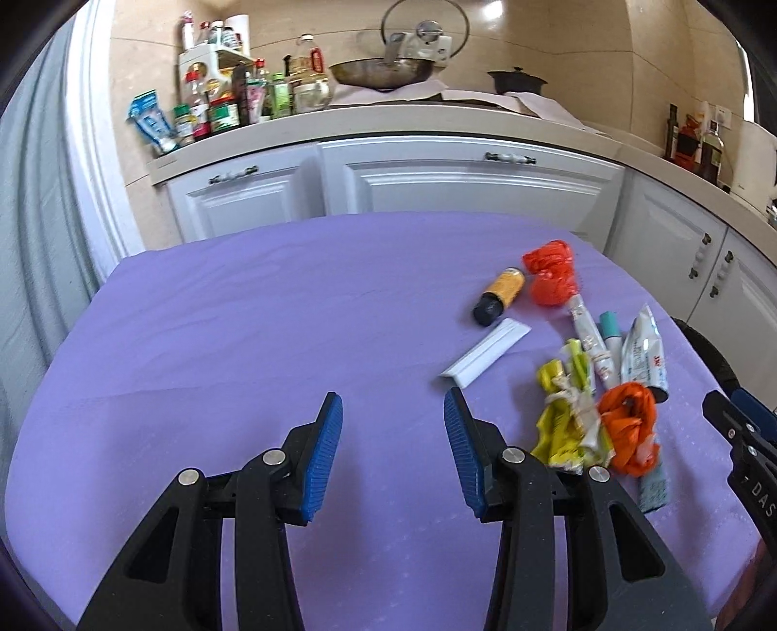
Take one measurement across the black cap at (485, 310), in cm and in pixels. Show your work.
Actual span ≈ 2.6 cm
Opposite edges: (475, 321), (498, 298)
Span in the image = √((498 − 475)² + (321 − 298)²) = 33 px
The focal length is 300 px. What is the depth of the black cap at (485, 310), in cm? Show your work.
Distance from the camera = focal length × actual span ÷ span in the image = 300 × 2.6 ÷ 33 = 23.6 cm
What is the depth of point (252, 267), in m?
0.316
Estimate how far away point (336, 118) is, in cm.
47.6
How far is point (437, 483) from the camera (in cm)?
13.9
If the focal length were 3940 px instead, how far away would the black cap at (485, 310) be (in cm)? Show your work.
Distance from the camera = focal length × actual span ÷ span in the image = 3940 × 2.6 ÷ 33 = 310.4 cm
